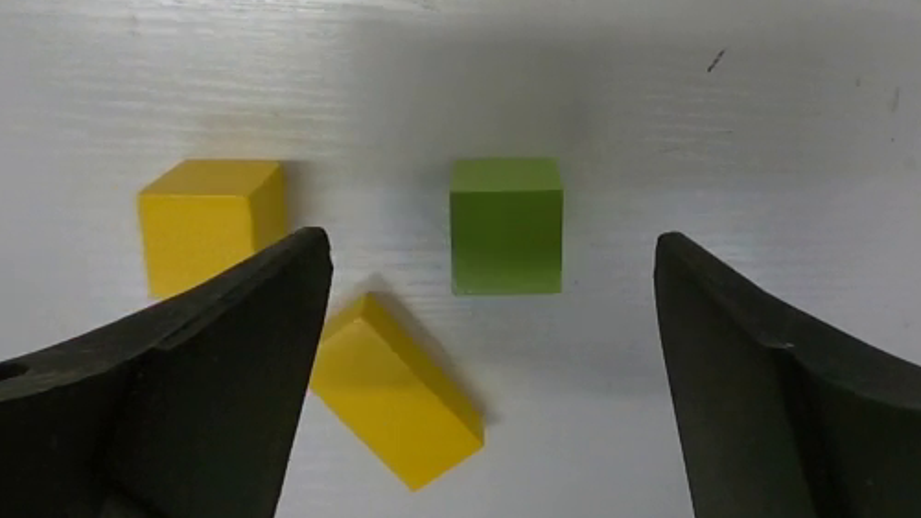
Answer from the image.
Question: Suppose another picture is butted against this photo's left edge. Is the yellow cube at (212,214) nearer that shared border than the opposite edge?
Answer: Yes

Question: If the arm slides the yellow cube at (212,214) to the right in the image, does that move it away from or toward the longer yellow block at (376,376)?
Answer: Toward

